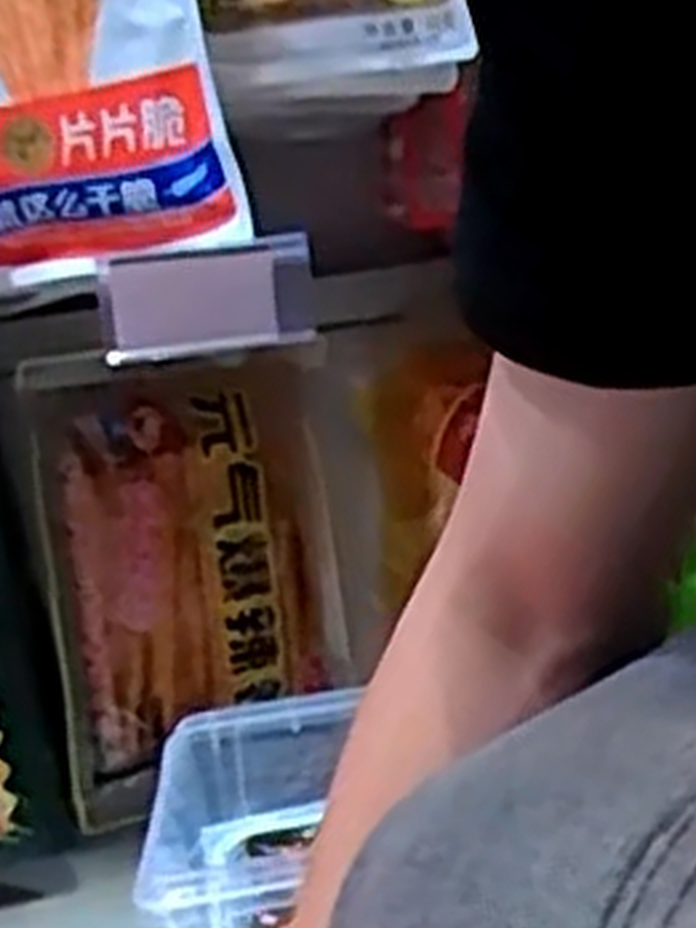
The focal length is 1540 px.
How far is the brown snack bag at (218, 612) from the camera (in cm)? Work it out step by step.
Edge pixels: (48, 356), (127, 828)
Actual size ≈ 27.7 cm
Size in pixels = √((127 − 48)² + (828 − 356)²) = 479 px
Depth = focal length × actual size ÷ size in pixels = 1540 × 27.7 ÷ 479 = 89.1 cm
